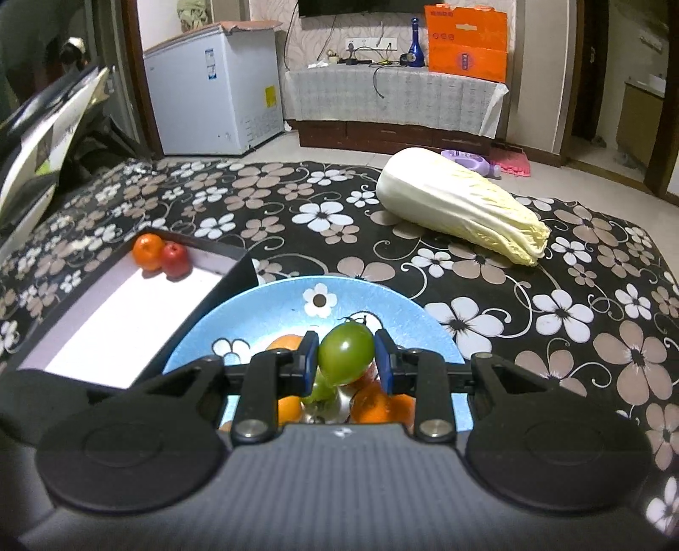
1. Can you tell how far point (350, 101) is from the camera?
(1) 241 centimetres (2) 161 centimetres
(2) 161 centimetres
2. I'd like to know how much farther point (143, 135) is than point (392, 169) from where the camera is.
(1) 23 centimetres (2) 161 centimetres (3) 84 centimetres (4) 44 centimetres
(2) 161 centimetres
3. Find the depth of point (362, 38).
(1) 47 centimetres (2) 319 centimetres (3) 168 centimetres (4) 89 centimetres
(3) 168 centimetres
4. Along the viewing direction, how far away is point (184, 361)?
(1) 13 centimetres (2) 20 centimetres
(2) 20 centimetres
